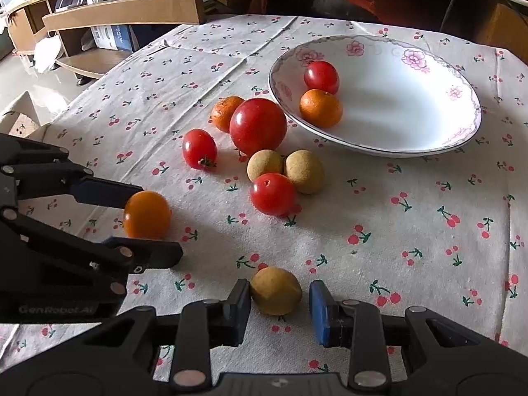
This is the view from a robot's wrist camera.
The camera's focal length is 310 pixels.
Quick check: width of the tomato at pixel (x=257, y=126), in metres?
approximately 0.041 m
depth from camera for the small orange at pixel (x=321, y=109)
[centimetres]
approximately 21.4 cm
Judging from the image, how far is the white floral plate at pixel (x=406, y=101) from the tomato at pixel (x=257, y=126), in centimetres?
approximately 14.8 cm
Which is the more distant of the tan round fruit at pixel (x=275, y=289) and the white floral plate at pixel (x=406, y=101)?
the white floral plate
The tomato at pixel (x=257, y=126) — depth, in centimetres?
approximately 20.6 cm
